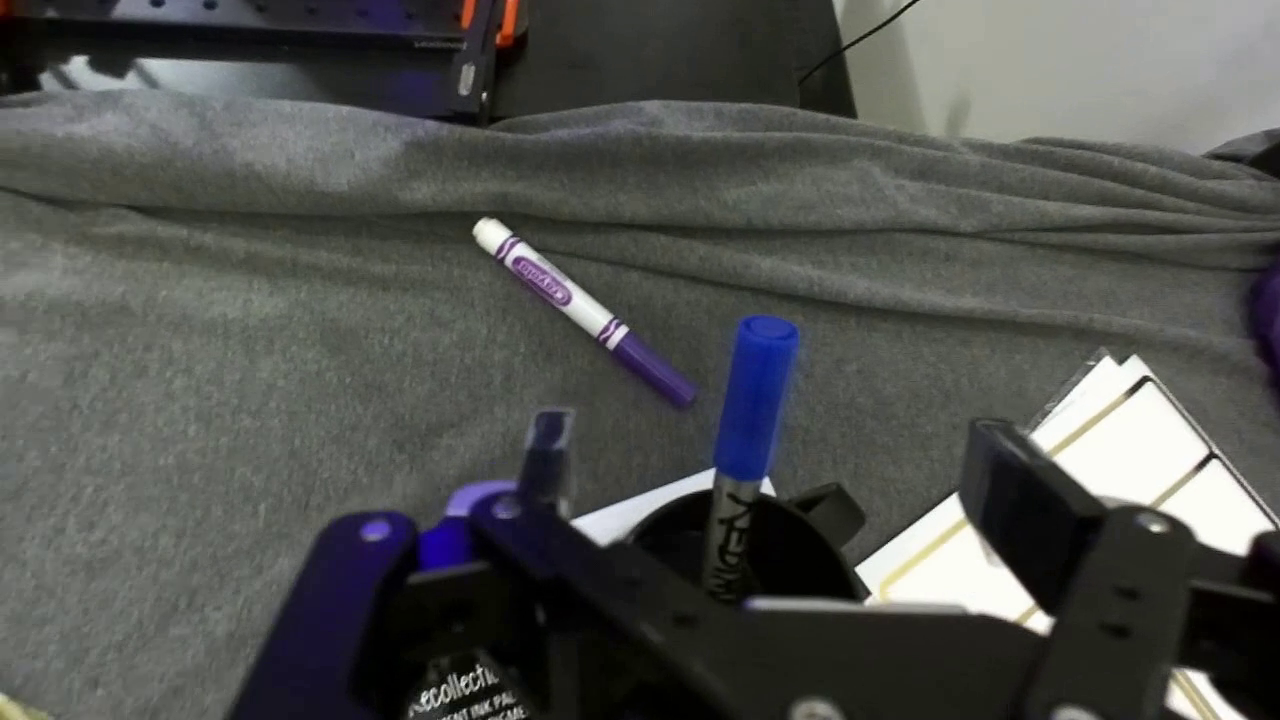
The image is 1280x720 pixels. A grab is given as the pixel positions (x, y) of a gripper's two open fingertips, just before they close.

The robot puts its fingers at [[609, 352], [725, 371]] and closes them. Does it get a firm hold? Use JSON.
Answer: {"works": false, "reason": "finger_hits_object"}

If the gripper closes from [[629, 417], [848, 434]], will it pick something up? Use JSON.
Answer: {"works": true}

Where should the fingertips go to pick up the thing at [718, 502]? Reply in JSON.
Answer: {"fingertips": [[682, 447], [800, 456]]}

